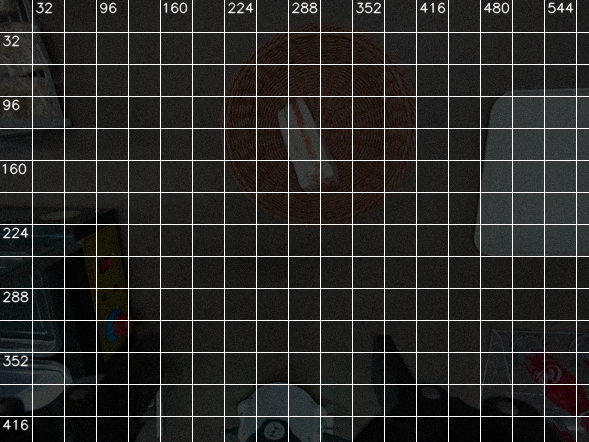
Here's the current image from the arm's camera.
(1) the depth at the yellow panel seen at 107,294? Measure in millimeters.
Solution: 614
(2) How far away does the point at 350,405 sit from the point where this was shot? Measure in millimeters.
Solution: 735
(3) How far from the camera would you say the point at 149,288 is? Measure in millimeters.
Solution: 693
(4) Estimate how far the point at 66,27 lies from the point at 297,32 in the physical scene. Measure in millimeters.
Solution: 377
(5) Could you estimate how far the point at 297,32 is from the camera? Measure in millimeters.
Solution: 496
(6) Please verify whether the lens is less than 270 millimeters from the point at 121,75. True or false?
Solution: False
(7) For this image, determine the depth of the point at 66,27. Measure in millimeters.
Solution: 566
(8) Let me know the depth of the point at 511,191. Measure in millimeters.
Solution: 580
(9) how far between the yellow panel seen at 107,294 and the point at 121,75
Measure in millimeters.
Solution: 369
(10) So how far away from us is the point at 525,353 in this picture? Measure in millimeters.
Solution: 628
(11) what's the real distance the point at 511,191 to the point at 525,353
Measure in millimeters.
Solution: 292
